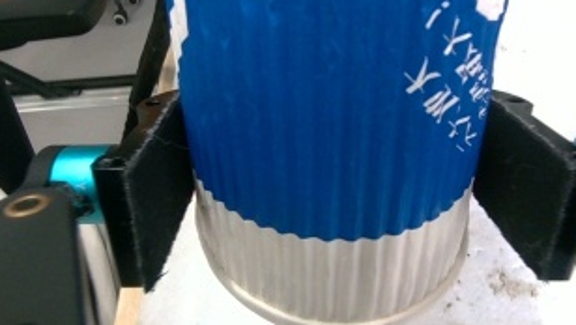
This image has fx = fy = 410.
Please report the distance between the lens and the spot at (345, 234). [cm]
Around 8.2 centimeters.
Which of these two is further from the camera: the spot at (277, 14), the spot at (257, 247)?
The spot at (257, 247).
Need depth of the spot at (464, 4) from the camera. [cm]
Around 6.2 centimeters.
